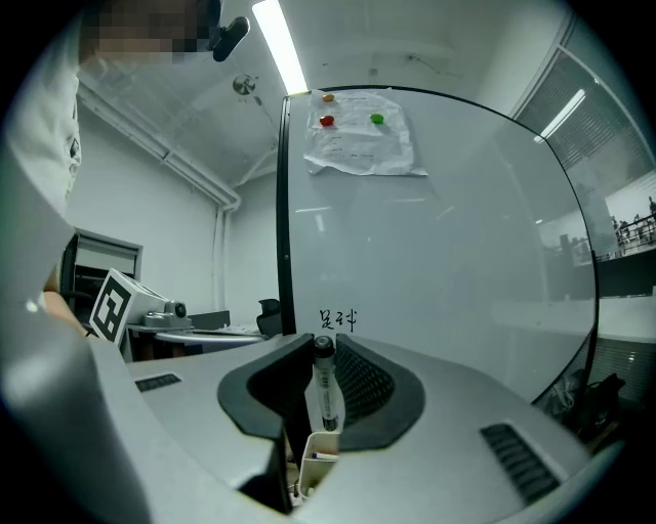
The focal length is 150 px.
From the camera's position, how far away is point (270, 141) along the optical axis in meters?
2.099

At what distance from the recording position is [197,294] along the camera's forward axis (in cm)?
175.9

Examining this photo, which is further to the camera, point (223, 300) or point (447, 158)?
point (223, 300)

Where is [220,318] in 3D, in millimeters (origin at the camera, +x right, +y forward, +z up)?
(-1525, 1876, -859)

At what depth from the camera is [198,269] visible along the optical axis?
6.062 ft

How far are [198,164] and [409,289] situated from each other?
252.3 cm

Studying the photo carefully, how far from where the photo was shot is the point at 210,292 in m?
1.999

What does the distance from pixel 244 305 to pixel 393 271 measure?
2524mm

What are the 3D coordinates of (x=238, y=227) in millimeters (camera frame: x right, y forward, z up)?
(-1568, 2474, 547)

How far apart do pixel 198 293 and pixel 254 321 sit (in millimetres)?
920

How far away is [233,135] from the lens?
70.62 inches

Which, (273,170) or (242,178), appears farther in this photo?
(273,170)

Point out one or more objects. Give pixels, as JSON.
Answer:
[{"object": "marker", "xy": [325, 390]}]

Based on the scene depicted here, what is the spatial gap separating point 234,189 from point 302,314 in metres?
3.130

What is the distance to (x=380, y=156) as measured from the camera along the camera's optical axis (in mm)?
232

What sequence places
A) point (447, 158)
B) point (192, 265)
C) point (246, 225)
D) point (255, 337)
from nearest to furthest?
point (255, 337) → point (447, 158) → point (192, 265) → point (246, 225)

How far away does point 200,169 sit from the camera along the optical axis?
1.524 metres

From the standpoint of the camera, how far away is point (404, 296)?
0.631 ft
